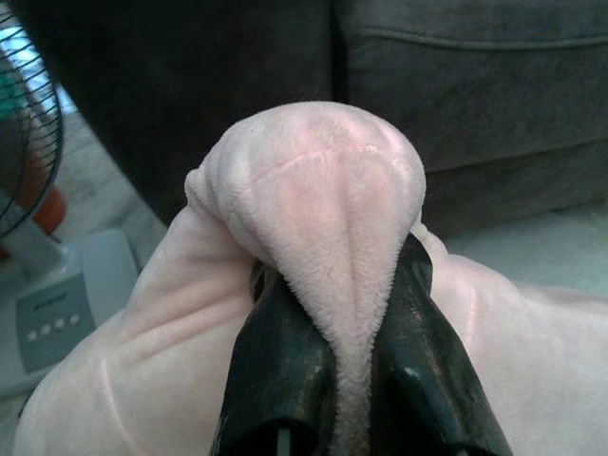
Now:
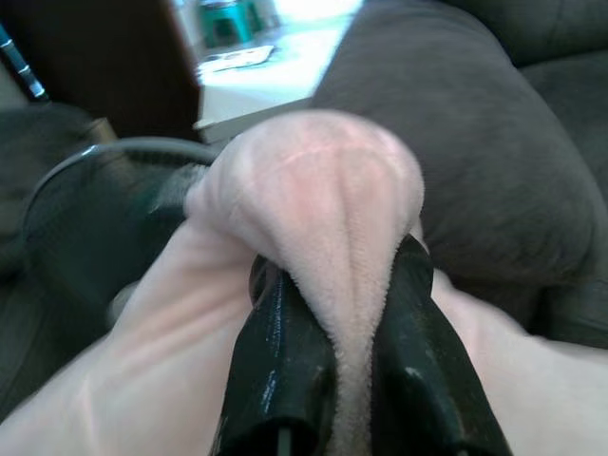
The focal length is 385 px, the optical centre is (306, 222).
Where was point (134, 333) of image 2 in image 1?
moved
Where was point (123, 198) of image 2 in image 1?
out of view
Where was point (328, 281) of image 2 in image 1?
moved
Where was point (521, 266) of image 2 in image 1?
out of view
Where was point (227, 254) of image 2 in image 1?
moved
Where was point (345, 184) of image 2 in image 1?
moved
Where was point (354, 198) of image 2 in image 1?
moved
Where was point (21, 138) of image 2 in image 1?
out of view
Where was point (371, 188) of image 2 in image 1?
moved
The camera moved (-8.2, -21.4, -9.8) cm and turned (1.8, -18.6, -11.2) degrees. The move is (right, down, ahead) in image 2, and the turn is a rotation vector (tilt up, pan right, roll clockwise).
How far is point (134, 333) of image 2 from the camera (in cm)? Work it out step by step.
In image 1: it moved, so can't triangulate
Depth ≈ 12.4 cm
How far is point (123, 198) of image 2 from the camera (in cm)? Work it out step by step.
In image 1: out of view, so can't triangulate
Depth ≈ 43.5 cm
